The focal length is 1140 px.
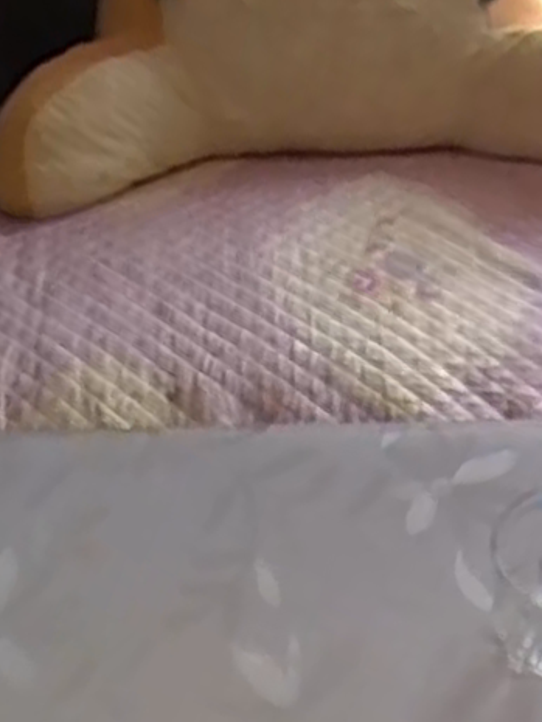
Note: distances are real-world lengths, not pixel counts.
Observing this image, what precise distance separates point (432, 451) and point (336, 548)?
0.096 m

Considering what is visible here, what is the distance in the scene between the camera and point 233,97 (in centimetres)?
139.2

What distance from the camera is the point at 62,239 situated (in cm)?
131.6

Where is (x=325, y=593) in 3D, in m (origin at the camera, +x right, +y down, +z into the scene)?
(0.031, 0.133, 0.647)

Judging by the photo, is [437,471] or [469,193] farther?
[469,193]

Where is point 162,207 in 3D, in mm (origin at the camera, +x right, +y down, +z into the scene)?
(-124, -177, 1355)

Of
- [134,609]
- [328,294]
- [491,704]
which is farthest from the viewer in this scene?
[328,294]

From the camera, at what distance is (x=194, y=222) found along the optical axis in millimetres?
1320

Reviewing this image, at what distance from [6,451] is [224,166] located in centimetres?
73.3

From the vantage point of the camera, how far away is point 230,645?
633mm

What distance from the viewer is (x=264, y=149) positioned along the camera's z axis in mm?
1425

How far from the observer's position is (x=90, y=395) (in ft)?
3.674

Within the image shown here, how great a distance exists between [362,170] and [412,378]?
374mm

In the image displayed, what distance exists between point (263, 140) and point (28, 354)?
438mm

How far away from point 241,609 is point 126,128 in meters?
0.830

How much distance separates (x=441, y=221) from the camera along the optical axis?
125.6 centimetres

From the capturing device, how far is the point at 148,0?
1.356 metres

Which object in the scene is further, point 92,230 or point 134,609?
point 92,230

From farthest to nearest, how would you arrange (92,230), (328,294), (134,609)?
(92,230), (328,294), (134,609)

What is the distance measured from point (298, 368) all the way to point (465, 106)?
46.7 centimetres

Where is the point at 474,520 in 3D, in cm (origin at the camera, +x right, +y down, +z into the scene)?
(12.0, 9.5, 66.5)

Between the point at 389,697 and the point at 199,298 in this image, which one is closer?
the point at 389,697

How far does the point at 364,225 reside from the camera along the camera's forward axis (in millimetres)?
1270
